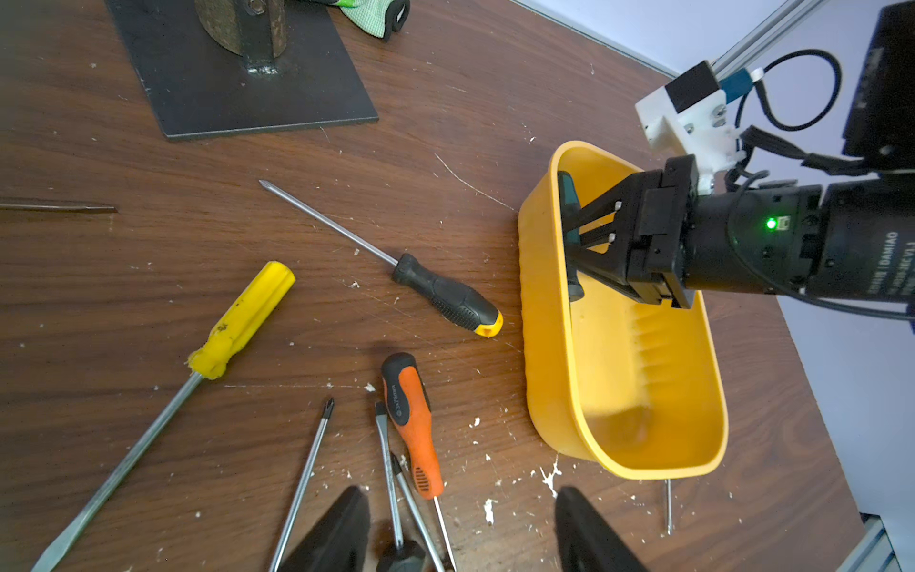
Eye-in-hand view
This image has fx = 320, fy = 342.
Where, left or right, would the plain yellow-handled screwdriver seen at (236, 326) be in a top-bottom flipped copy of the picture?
left
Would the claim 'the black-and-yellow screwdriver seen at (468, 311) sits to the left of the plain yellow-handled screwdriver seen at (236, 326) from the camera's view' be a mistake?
yes
